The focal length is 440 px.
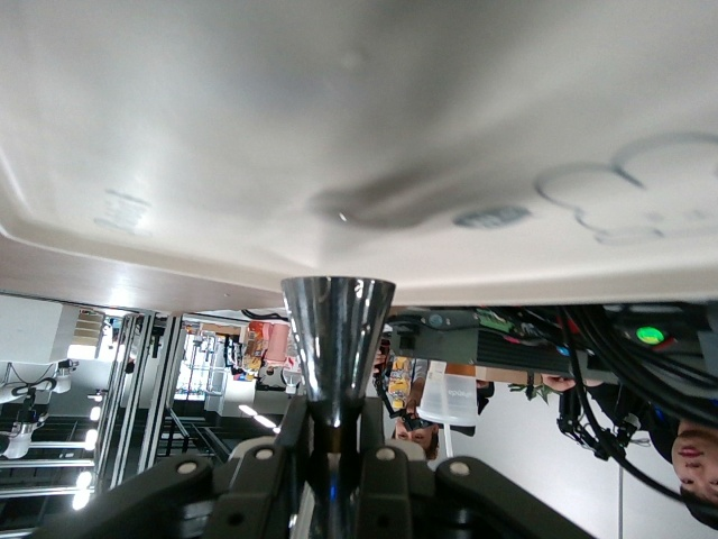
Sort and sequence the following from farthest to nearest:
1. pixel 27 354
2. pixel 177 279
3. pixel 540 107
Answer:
pixel 27 354 → pixel 177 279 → pixel 540 107

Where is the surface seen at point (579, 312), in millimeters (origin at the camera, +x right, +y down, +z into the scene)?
(128, 23, 256)

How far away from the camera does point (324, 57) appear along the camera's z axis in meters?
0.07

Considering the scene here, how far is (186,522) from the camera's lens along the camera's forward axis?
0.11m

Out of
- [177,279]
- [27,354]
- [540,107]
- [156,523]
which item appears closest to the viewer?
[540,107]

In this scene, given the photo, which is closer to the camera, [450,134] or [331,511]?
[450,134]

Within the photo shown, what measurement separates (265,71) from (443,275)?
0.595ft

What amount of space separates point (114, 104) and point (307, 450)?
113 millimetres

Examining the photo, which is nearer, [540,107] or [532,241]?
[540,107]

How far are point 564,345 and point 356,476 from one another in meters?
0.26

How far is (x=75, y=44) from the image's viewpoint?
7.5 centimetres

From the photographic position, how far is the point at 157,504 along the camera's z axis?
0.10 m

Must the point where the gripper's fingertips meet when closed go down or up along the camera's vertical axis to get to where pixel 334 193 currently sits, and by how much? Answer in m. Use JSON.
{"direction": "up", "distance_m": 0.087}

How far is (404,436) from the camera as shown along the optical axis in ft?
5.71

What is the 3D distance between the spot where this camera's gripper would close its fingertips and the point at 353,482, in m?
0.03

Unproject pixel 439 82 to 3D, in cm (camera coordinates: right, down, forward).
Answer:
(1.3, -3.3, 7.5)

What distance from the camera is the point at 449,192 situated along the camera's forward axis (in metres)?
0.12

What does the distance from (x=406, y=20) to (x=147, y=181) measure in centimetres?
11.3

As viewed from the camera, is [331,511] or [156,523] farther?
[331,511]

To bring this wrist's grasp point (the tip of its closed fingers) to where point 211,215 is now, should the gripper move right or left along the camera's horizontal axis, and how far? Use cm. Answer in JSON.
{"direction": "left", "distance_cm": 5.1}

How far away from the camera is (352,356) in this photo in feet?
0.45

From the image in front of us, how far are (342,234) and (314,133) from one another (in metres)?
0.09

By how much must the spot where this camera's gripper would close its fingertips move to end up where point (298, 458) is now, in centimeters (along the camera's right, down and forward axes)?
(-0.9, -0.6, -3.3)

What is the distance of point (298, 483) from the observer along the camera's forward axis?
132 mm

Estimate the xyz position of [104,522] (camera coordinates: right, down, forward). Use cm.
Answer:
(-5.5, 5.3, 9.2)

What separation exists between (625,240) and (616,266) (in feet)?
0.11

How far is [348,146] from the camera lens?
0.10 meters
